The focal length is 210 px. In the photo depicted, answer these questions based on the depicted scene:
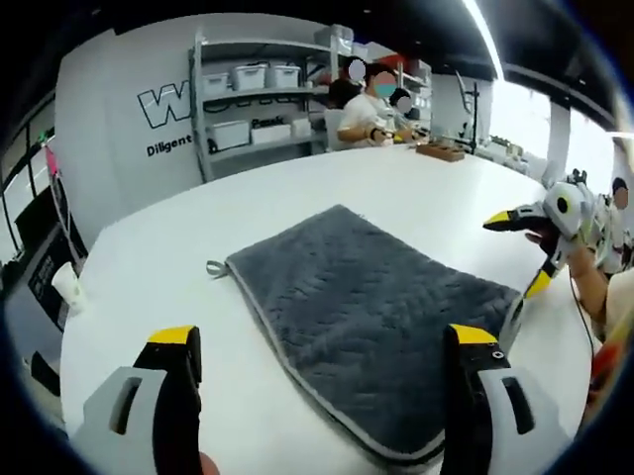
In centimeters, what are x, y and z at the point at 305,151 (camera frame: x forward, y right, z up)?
(275.3, -21.6, 118.6)

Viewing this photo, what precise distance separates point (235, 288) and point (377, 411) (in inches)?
9.25

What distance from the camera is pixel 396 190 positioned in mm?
564

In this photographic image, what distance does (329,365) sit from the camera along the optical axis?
16.4 centimetres

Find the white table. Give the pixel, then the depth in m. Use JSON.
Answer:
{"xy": [149, 267], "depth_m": 0.303}

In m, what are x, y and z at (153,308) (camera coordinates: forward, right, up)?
(0.226, -0.252, -0.107)

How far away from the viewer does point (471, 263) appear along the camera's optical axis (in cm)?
29.1

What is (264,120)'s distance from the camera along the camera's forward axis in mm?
2260

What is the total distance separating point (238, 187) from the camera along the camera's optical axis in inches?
25.01

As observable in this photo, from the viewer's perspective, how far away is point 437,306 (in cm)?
19.8

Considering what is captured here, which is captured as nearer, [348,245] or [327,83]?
[348,245]

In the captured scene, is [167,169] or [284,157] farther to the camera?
[284,157]

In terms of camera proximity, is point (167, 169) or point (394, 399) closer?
point (394, 399)

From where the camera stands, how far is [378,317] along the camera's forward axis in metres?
0.202

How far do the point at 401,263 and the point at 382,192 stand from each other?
1.117ft

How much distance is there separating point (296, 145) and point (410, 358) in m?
2.814

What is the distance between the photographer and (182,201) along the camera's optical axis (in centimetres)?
57.4

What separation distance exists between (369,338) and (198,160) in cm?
246.9
